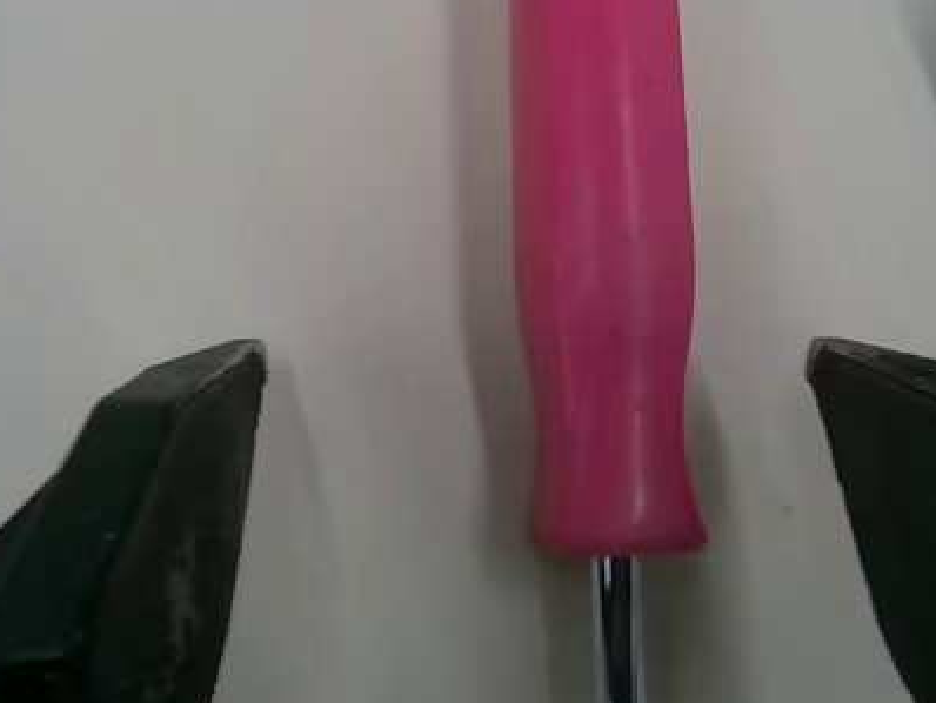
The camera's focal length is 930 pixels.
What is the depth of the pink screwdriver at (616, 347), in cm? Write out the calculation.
Physical size ≈ 1.7 cm
Endpoints: (526, 351), (686, 345)
Size in the image = √((686 − 526)² + (351 − 345)²) = 160 px
Distance from the camera = focal length × physical size / size in the image = 930 × 1.7 / 160 = 9.9 cm
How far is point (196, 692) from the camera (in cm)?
7.4
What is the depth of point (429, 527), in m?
0.105
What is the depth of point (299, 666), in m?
0.100
